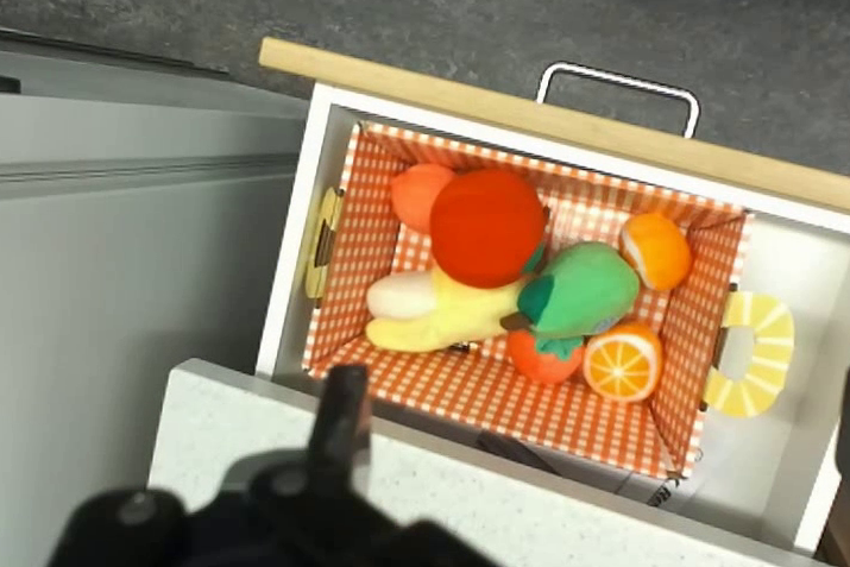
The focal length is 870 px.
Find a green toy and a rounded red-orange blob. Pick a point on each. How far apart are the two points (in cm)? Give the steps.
Green toy: at (583, 290), depth ≈ 58.8 cm
Rounded red-orange blob: at (489, 227), depth ≈ 57.0 cm
Difference across the image ≈ 7.7 cm
Depth difference = 58.8 − 57.0 = 1.8 cm
Distance = √(difference across the image² + depth difference²) = √(7.7² + 1.8²) = 7.9 cm
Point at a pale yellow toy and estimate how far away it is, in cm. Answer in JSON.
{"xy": [442, 309], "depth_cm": 62.6}
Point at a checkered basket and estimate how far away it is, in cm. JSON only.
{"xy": [690, 340], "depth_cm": 58.5}
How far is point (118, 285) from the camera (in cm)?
61.7
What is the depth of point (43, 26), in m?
1.553
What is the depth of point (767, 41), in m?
1.281
